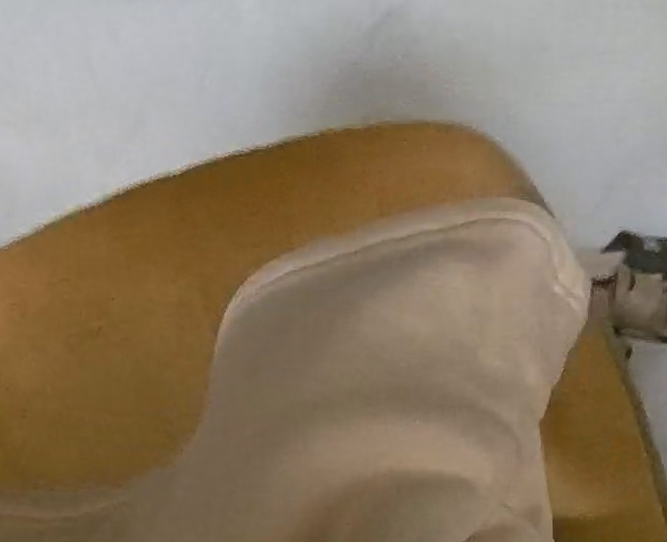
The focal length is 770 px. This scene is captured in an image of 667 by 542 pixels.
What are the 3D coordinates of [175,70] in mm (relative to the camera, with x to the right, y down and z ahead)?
(-290, -395, 1450)

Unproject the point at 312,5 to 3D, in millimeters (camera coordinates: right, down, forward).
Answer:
(-28, -496, 1392)

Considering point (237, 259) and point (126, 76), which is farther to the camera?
point (126, 76)

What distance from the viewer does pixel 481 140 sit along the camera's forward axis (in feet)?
1.437

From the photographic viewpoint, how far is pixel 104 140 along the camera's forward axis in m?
1.520

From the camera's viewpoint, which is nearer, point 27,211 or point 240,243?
point 240,243

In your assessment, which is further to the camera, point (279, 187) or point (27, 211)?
point (27, 211)

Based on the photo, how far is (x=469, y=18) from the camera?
1.405 m

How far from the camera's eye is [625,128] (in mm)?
1515

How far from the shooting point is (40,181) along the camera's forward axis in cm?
155.7

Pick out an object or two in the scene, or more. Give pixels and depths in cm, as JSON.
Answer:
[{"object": "orange chair", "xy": [69, 317], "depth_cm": 44.7}]

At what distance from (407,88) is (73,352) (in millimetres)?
1151

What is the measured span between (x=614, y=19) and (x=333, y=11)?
1.744 ft

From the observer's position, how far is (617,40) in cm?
141.4

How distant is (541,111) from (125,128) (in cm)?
81.7

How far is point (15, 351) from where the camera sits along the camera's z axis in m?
0.453

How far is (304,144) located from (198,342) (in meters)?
0.127

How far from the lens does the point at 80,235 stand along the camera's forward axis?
0.447m
